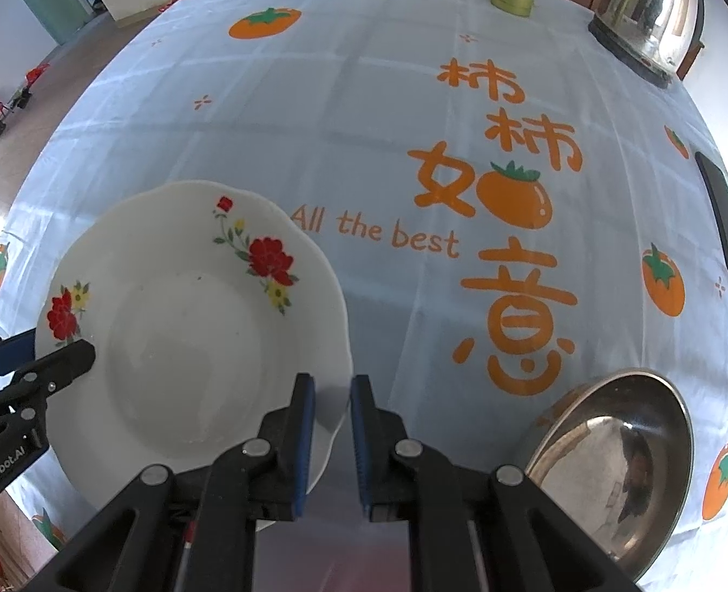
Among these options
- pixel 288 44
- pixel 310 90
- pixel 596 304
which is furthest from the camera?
pixel 288 44

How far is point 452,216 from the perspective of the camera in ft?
0.65

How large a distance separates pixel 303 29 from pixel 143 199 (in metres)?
0.28

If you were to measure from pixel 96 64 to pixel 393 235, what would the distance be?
3.69 metres

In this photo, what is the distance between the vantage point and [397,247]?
192 mm

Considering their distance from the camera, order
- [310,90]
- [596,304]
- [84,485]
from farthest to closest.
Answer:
[310,90]
[596,304]
[84,485]

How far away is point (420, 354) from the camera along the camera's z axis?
0.17m

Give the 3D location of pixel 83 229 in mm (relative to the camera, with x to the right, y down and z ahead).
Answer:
(-243, -61, 210)

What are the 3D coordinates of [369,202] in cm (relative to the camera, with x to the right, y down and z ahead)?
(0.4, -5.8, 20.2)

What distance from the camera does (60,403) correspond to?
0.12 meters

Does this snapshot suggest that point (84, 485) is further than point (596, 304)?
No

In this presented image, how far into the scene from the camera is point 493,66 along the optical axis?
9.68 inches

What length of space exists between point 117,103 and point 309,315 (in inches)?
14.99

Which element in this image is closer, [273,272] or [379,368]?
[273,272]

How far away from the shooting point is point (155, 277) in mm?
155

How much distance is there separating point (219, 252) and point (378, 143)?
13.5cm

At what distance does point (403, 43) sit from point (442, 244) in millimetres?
228

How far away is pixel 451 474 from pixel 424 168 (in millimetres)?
190

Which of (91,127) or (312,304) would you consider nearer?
(312,304)

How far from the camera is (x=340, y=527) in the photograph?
5.82 inches

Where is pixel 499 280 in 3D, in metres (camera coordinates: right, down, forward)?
(0.081, -0.009, 0.185)

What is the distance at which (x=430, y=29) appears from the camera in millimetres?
267

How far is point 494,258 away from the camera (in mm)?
189
